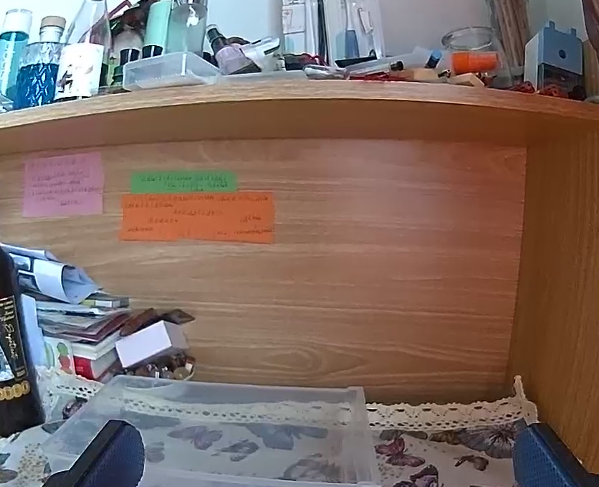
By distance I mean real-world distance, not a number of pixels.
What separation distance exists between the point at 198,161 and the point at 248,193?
7.7 cm

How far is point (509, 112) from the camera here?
0.314 meters

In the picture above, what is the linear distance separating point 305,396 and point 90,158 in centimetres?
42.1

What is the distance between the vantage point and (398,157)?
1.705 ft

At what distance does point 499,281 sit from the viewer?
1.705ft

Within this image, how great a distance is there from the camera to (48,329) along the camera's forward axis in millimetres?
450

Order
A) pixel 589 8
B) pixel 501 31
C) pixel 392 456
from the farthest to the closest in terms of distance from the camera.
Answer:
pixel 501 31 → pixel 392 456 → pixel 589 8

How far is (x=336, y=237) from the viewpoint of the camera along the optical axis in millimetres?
537

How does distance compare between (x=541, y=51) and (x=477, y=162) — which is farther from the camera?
(x=477, y=162)

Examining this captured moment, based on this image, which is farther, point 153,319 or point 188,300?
point 188,300

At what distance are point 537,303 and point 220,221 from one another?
0.393 m

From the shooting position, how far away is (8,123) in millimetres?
336

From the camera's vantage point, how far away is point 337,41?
480 mm

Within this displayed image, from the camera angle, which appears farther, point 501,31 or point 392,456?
point 501,31

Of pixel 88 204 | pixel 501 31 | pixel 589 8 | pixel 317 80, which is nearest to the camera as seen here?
pixel 589 8

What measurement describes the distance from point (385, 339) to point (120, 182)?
40.3 centimetres

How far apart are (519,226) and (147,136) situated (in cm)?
46.1

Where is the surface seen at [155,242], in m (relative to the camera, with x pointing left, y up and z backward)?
(0.188, 0.004, -0.558)

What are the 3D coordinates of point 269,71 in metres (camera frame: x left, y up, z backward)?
(0.024, 0.135, -0.328)

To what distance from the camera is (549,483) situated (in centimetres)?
7.6

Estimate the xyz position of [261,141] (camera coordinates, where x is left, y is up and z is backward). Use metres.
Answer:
(0.047, 0.125, -0.531)

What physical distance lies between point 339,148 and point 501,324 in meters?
0.303

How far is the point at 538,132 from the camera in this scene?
1.263ft
